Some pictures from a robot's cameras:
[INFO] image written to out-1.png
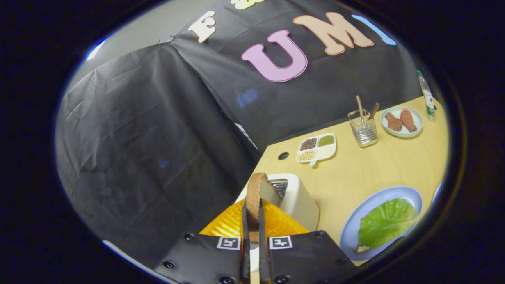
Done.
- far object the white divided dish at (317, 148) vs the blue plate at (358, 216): The white divided dish
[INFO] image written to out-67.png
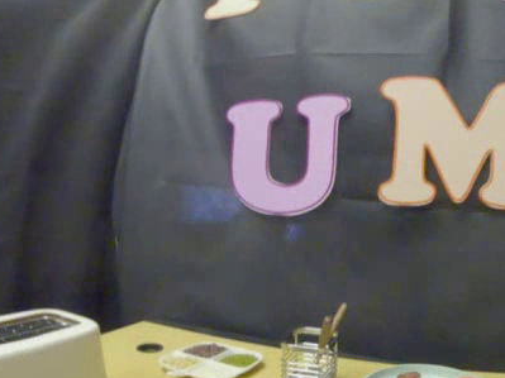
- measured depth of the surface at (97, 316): 1.071 m
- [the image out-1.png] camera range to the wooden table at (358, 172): 0.280 m
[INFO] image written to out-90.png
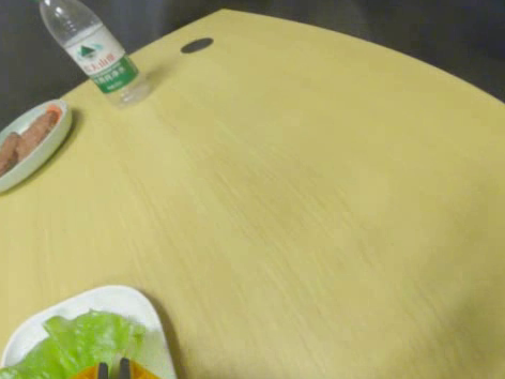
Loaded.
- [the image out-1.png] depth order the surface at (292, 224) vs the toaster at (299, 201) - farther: The toaster at (299, 201)
